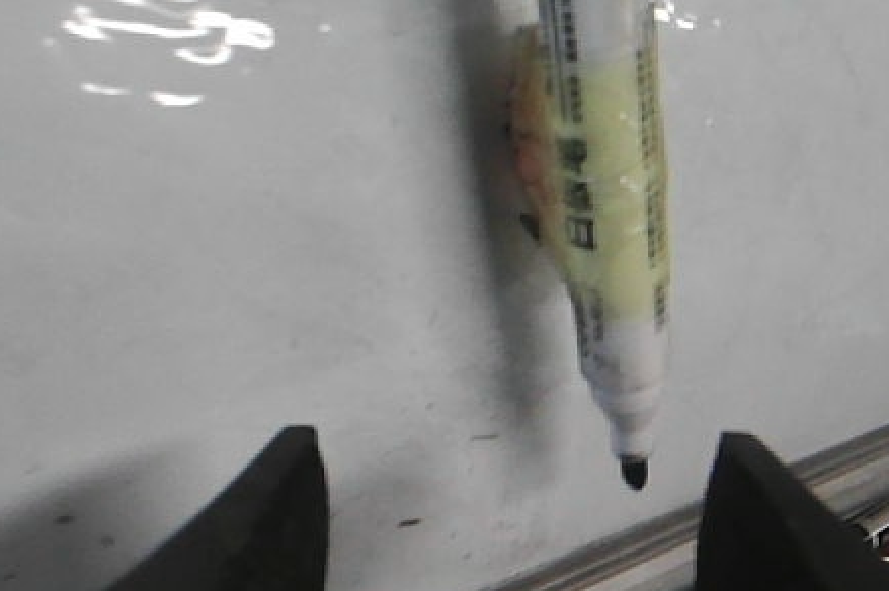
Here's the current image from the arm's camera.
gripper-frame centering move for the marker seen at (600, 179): 0.012 metres to the right / 0.025 metres up
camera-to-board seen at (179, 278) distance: 0.133 metres
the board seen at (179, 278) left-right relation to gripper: Left
